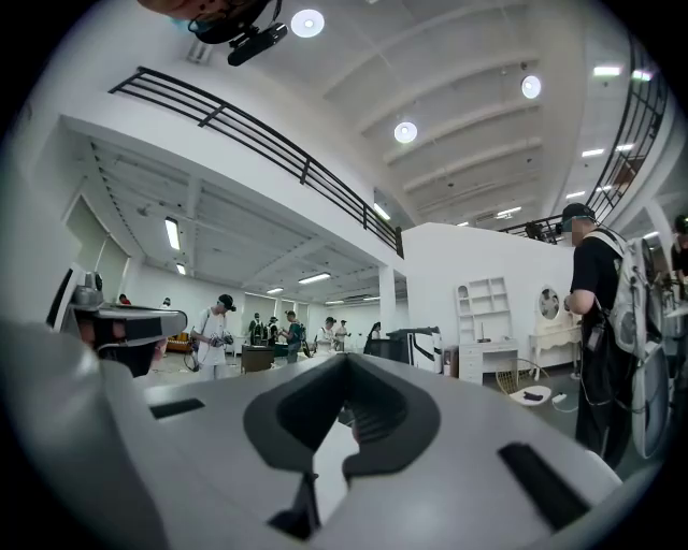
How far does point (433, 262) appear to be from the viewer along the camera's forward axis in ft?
12.215

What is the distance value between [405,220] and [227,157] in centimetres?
622.3

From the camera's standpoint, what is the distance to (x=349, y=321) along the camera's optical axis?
8.319 m

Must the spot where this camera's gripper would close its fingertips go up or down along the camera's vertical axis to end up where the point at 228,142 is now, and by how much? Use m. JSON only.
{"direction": "up", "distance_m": 1.526}

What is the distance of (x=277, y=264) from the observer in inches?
153.17

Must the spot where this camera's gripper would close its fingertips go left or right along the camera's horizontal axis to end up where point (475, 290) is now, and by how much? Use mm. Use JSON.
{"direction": "right", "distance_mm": 2691}

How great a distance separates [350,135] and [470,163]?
174.61 inches

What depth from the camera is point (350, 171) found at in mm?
3785

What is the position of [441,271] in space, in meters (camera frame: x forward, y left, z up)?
(3.536, -2.227, 0.072)

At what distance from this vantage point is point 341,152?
3.536 m

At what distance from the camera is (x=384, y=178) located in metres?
4.744

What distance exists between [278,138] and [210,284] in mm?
6278

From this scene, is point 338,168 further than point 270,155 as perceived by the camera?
Yes

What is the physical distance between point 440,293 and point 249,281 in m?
6.021

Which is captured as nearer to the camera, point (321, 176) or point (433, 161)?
point (321, 176)

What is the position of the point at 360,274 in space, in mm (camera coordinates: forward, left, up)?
(4665, -392, -6)

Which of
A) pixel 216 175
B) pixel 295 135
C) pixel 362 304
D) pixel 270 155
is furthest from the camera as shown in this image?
pixel 362 304

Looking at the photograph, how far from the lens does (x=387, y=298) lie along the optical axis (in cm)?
330.6

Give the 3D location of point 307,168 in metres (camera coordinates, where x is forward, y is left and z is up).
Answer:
(2.379, 0.647, 1.762)

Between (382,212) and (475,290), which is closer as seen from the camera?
(475,290)

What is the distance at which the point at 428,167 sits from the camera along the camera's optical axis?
5.144 metres

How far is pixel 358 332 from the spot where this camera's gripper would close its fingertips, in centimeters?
824.2

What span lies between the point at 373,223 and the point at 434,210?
17.735 ft

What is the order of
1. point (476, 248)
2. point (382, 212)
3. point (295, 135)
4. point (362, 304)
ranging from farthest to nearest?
point (362, 304)
point (382, 212)
point (476, 248)
point (295, 135)

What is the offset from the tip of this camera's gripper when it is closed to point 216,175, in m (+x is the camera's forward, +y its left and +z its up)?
(1.119, 1.305, 1.047)

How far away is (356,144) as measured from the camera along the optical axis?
384.7 centimetres

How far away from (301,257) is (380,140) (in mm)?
4684
